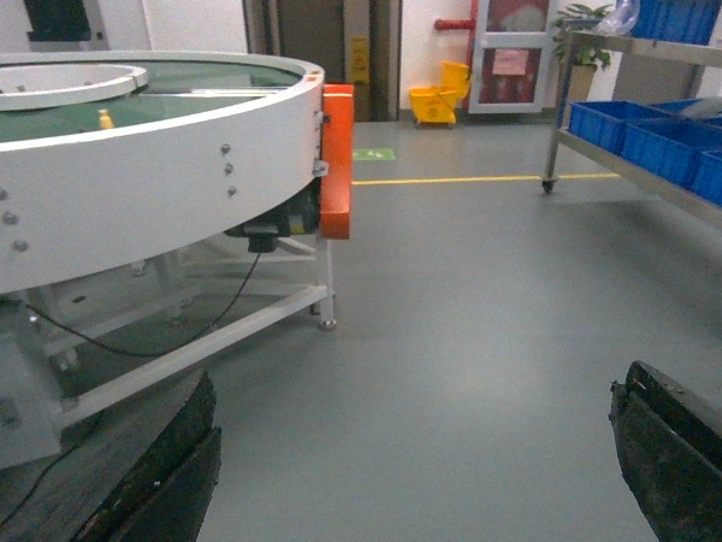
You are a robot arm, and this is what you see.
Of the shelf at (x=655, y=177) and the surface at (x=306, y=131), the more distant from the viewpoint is the shelf at (x=655, y=177).
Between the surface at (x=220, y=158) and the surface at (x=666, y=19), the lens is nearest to the surface at (x=220, y=158).
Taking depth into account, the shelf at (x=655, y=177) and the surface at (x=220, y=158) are 1.83 metres apart.
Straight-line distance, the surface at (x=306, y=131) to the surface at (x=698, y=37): 1.73 metres.
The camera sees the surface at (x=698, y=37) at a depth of 1.92 metres.
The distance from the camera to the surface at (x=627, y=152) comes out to 2.21 metres.
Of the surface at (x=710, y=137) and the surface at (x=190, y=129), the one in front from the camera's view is the surface at (x=190, y=129).
